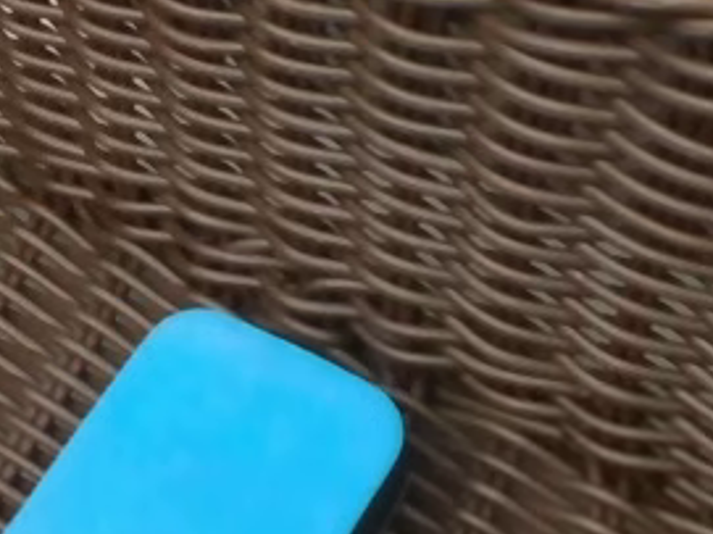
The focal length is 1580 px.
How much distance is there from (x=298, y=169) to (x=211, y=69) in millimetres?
23

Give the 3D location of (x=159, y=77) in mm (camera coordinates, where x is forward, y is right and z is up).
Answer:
(265, -33, 31)

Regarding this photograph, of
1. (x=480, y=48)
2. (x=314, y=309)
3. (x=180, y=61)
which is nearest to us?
(x=480, y=48)

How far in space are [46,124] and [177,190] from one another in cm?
2.9

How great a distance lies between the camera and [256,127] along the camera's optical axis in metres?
0.261

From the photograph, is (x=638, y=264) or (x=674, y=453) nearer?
(x=638, y=264)

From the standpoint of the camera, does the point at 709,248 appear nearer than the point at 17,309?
Yes

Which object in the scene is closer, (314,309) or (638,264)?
(638,264)

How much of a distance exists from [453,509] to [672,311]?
0.056 m

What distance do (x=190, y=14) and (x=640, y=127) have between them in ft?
0.240

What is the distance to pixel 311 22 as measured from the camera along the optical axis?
237 mm

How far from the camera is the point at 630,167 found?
230 millimetres

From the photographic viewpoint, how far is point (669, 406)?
0.879 feet

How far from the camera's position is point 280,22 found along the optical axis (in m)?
0.241

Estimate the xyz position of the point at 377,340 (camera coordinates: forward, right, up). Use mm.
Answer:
(288, 4, -13)

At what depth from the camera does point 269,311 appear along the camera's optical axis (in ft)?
0.973

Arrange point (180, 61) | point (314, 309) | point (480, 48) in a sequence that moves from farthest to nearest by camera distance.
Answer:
point (314, 309) > point (180, 61) > point (480, 48)

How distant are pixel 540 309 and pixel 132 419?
0.076 m

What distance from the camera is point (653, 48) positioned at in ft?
0.694

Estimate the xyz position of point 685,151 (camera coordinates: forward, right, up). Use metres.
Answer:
(0.222, 0.046, 0.016)

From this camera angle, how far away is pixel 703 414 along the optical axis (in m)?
0.265

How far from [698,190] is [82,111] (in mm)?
114

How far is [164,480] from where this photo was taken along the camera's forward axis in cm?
27.6
